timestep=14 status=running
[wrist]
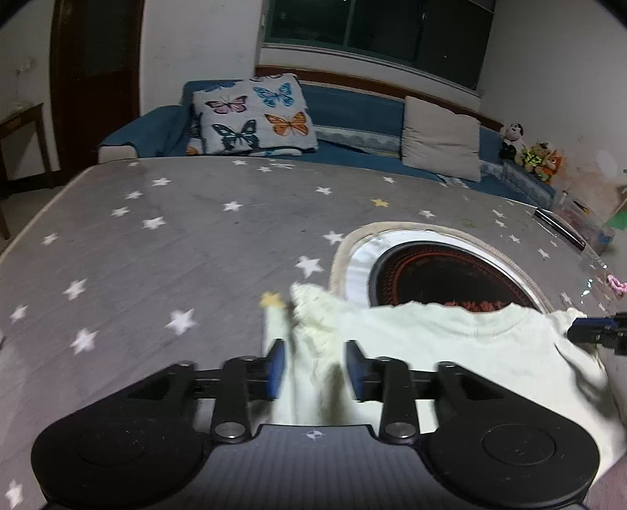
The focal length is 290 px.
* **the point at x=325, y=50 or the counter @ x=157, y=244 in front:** counter @ x=157, y=244
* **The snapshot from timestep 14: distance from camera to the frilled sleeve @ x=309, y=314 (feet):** 0.6
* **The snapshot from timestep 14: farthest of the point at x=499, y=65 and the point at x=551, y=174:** point at x=499, y=65
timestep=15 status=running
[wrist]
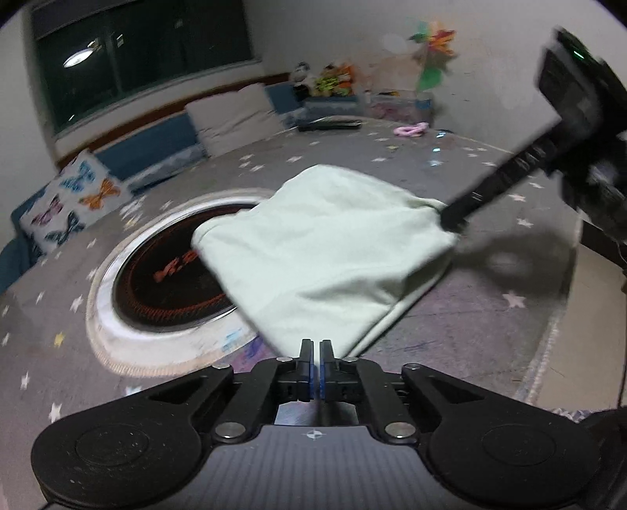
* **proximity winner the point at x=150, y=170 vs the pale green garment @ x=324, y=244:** pale green garment @ x=324, y=244
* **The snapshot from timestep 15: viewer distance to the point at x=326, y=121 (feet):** 2.2
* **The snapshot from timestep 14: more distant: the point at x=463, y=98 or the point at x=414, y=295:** point at x=463, y=98
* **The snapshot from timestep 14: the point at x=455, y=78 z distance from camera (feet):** 6.8
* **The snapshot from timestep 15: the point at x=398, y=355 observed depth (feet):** 0.6
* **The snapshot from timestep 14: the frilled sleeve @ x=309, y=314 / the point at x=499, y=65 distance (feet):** 9.8
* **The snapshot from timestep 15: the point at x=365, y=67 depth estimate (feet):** 5.3
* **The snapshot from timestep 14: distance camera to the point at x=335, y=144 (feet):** 5.4
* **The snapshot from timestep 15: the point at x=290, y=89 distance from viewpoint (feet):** 6.3
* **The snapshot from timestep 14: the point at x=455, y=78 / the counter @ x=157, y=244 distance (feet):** 9.8
